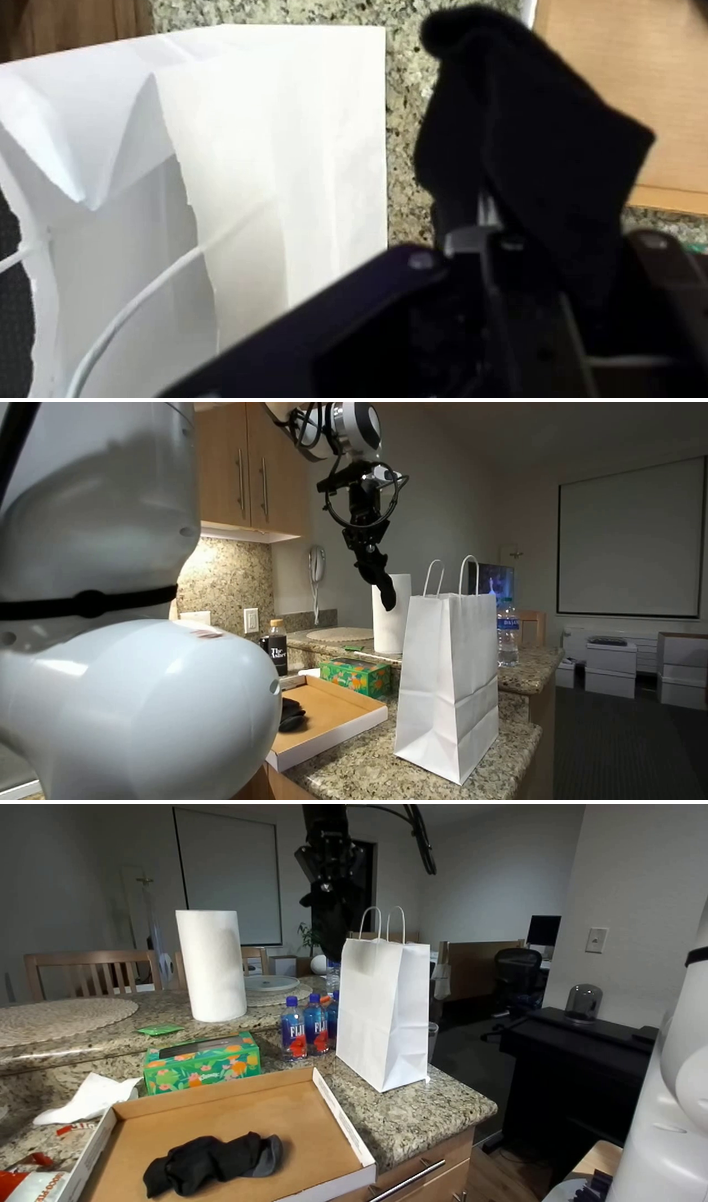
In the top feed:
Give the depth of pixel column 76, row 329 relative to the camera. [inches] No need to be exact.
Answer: Approximately 13 in
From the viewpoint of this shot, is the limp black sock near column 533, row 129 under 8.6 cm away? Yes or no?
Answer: No
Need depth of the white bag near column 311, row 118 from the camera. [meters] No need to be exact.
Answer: Approximately 0.40 m
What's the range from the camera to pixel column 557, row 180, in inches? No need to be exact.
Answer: Approximately 5 in
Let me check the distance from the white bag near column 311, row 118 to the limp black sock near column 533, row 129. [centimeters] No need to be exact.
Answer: Approximately 29 cm
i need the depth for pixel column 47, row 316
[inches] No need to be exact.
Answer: Approximately 13 in
